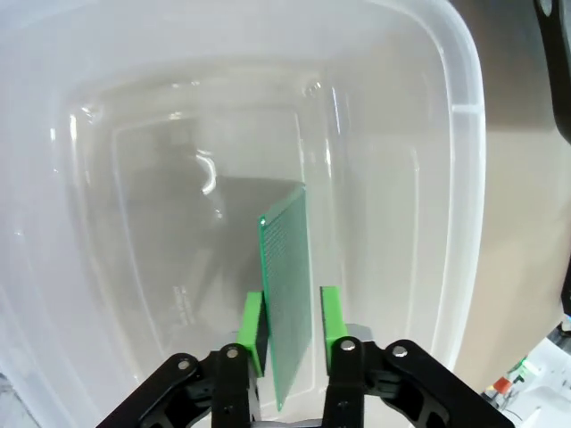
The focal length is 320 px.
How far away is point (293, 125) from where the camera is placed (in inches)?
7.79

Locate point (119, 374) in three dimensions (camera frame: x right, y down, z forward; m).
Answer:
(-0.124, 0.116, 0.199)

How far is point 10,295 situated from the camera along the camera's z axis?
0.157m

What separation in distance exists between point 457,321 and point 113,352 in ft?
0.731

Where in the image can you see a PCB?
(285, 293)

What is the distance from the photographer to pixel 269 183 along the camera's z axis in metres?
0.202

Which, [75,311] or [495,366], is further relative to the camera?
[495,366]

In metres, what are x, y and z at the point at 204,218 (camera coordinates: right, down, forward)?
(-0.049, -0.001, 0.194)

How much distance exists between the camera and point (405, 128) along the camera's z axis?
16.0 centimetres

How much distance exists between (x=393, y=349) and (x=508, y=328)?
42.9 cm

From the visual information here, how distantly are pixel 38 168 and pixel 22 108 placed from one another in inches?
1.52

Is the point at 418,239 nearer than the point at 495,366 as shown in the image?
Yes

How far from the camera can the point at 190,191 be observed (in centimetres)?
18.7

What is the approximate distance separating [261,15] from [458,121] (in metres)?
0.131

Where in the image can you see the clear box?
[464,178]

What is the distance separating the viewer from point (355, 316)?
249 millimetres

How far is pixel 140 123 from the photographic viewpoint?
6.56 inches

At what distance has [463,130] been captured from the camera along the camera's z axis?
5.04 inches

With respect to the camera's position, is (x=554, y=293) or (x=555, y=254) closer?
(x=555, y=254)
